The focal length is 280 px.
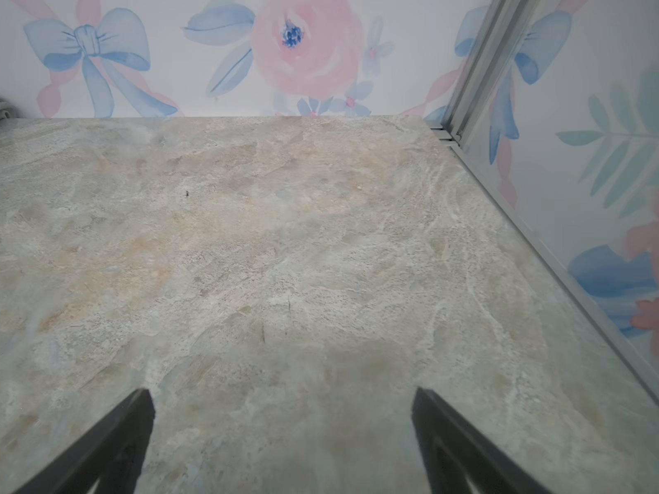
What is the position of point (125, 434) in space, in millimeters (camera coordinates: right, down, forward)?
(-57, 49, 69)

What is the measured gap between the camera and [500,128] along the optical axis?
1.335ft

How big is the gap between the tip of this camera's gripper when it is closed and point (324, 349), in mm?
94

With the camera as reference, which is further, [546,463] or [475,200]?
[475,200]

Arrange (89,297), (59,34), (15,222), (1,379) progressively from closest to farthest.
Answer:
(1,379)
(89,297)
(15,222)
(59,34)

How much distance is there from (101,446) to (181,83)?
0.414 m

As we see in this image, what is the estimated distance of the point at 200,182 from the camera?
0.272 m

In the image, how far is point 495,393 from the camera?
18.7 cm

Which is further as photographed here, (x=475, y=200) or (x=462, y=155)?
(x=462, y=155)

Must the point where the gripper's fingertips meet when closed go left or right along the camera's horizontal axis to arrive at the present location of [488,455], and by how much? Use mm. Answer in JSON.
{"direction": "right", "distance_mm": 52}

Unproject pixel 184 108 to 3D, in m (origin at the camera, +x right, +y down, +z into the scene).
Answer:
(-0.211, -0.189, 0.372)

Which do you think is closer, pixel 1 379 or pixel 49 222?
pixel 1 379

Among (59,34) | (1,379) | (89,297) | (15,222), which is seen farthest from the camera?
(59,34)

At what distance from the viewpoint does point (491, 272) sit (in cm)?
25.2

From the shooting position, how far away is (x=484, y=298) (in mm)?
233

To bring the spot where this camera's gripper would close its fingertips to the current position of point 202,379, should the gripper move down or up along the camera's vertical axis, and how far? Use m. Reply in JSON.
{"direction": "down", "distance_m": 0.026}

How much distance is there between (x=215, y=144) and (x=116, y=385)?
0.849 ft

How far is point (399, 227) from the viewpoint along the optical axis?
0.270 m

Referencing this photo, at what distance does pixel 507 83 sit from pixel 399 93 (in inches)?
5.04

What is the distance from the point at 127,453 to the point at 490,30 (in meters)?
0.497

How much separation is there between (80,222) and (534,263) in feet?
1.303

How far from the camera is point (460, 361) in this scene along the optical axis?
7.75 inches

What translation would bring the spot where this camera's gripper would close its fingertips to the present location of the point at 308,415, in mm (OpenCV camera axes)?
(4, 40, 66)

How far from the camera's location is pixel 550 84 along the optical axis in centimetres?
34.5

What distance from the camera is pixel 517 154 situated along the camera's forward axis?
38.4 centimetres

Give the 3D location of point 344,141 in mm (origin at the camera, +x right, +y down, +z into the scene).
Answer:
(16, -125, 357)

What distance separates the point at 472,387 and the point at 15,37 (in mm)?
569
